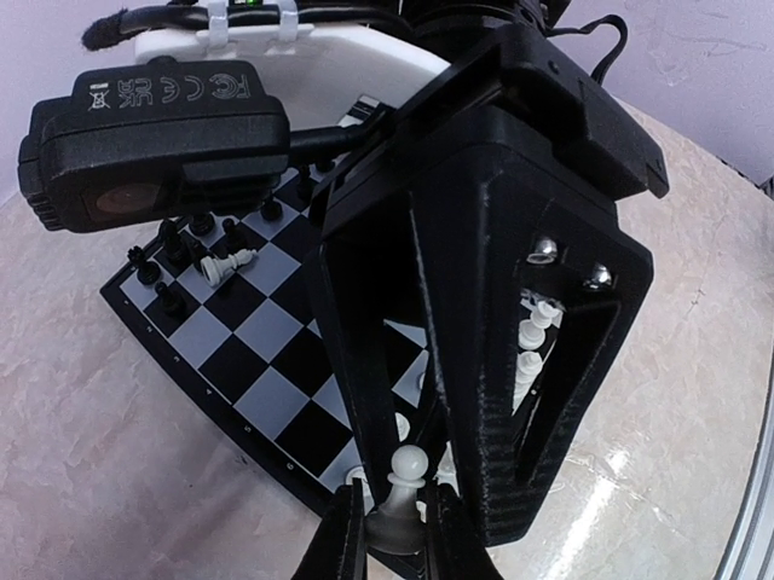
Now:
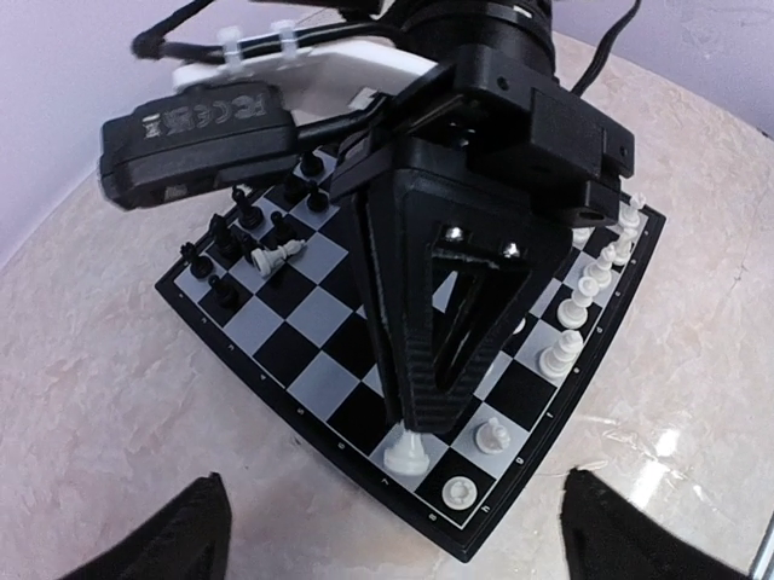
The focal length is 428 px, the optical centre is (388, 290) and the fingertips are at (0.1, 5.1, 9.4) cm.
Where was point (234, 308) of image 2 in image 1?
[180, 318]
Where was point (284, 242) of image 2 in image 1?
[235, 251]
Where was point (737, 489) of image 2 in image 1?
[695, 510]
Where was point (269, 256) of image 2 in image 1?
[219, 264]
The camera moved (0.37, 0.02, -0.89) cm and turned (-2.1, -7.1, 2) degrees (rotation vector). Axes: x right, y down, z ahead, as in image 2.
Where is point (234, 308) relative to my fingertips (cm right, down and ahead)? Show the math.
In image 1: (180, 318)
Lens distortion: too large to triangulate
Depth ≈ 27.5 cm
Right of the camera ≈ -10.4 cm
Down from the camera ≈ 1.2 cm
From the fingertips = (right, down, depth) − fingertips = (-10.4, 1.2, 27.5) − (0.1, 5.1, 9.4) = (-10.5, -3.9, 18.1) cm
If I closed now, would that point be between the fingertips? no
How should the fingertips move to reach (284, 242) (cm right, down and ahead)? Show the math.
In image 1: (235, 251)
Lens distortion: small
Without the rotation = (235, 251) rotated by (2.1, 7.1, -2) degrees = (291, 241)
Parallax in x = 291 − 284 = 7 px, too small to triangulate
Depth ≈ 29.6 cm
Right of the camera = (x − centre x) × depth ÷ focal length = (284 − 388) × 29.6 ÷ 428 = -7.2 cm
Down from the camera = (y − centre y) × depth ÷ focal length = (242 − 290) × 29.6 ÷ 428 = -3.3 cm
From the fingertips = (right, down, depth) − fingertips = (-7.2, -3.3, 29.6) − (0.1, 5.1, 9.4) = (-7.3, -8.4, 20.2) cm
If I closed now, would that point be between the fingertips? no
